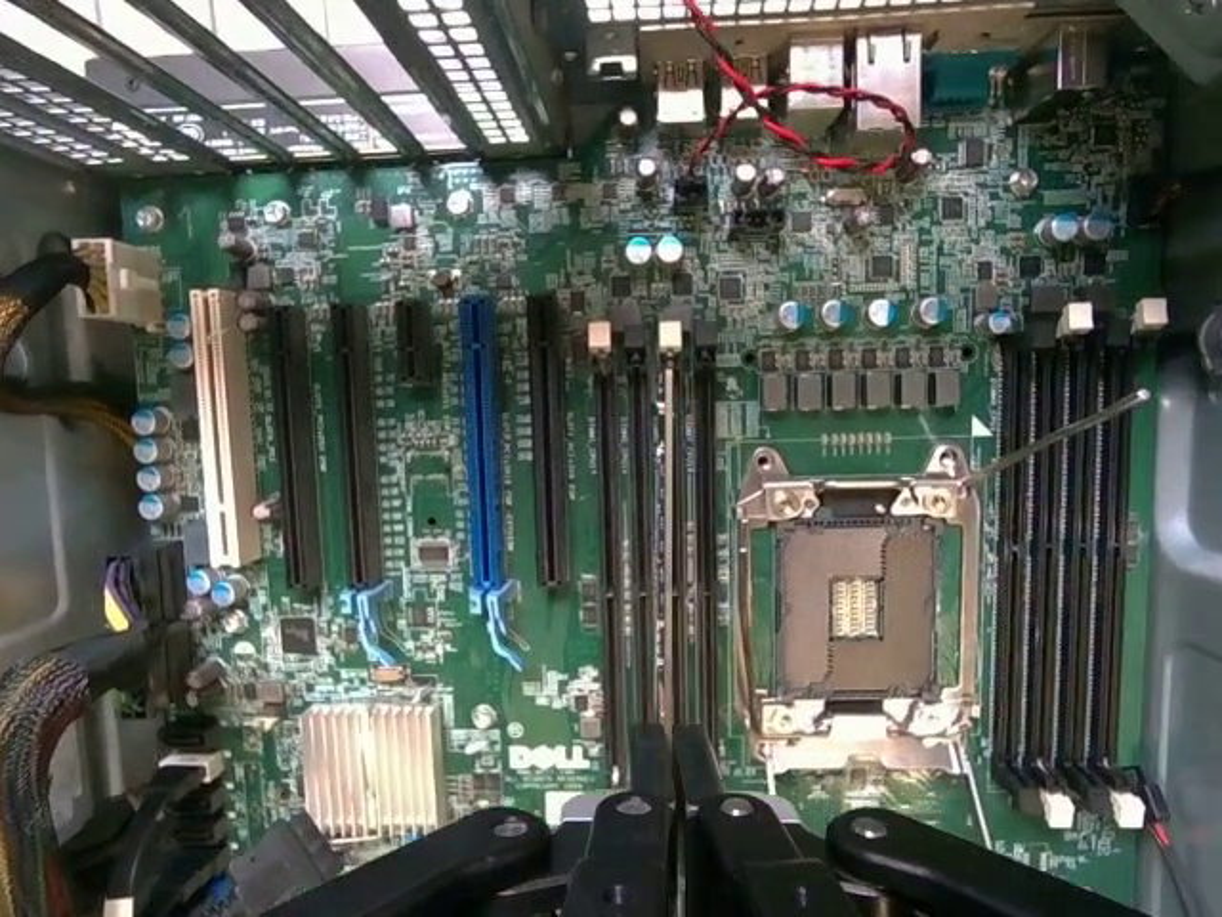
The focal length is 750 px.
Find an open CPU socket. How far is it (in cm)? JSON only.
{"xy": [854, 602], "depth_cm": 23.9}
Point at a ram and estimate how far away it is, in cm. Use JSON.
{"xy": [669, 553], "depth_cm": 23.9}
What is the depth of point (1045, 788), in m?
0.23
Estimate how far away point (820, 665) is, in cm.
24.0
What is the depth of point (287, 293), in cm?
23.9
